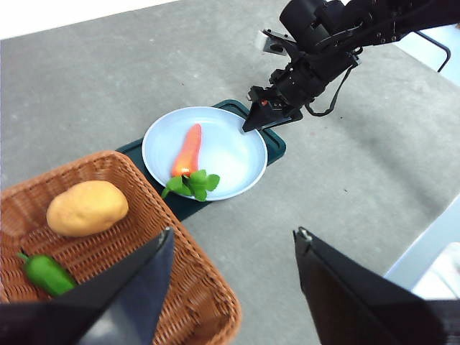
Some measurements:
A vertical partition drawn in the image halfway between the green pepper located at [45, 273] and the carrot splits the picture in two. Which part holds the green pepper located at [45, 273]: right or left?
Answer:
left
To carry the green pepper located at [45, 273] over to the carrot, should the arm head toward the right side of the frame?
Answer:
yes
